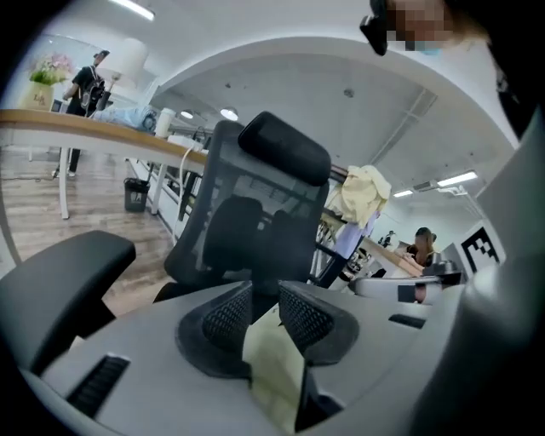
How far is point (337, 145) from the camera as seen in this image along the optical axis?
3792 mm

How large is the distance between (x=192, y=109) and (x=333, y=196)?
6.339 metres

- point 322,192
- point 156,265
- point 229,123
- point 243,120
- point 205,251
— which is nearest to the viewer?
point 205,251

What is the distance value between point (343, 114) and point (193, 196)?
378.9cm

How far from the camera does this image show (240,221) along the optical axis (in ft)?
1.174

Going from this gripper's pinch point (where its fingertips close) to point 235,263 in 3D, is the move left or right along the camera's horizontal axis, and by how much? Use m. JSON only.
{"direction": "left", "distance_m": 0.107}

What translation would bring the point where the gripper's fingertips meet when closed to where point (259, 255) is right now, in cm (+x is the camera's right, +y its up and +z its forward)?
(-4.1, -6.0, 26.6)

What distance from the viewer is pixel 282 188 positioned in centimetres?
43.7

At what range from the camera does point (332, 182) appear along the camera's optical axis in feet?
1.934

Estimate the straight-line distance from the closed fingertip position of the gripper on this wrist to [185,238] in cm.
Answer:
27.4

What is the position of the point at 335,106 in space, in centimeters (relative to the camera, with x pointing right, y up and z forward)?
(159.8, 272.3, 232.9)

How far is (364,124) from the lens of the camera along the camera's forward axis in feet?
7.838

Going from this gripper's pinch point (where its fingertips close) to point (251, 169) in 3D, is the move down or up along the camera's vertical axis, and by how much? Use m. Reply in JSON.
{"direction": "up", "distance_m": 0.212}

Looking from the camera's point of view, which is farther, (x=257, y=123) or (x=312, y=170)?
(x=312, y=170)

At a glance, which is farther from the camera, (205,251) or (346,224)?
(346,224)

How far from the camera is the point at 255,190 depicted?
392 mm

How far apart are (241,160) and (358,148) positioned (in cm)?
473.8

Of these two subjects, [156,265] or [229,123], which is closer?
[229,123]

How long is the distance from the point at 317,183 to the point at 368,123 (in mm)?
3657

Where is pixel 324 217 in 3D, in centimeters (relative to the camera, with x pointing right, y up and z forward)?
(27.5, 0.4, 62.7)

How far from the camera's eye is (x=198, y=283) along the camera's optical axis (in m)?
0.310

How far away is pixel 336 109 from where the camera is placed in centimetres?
239.6

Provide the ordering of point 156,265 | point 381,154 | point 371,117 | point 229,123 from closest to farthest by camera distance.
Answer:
point 229,123 → point 156,265 → point 371,117 → point 381,154

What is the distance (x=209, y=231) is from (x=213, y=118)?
6463mm

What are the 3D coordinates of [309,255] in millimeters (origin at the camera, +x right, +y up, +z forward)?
(141, -135, 441)

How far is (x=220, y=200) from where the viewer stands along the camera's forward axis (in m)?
0.335

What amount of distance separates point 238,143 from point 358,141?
175.30 inches
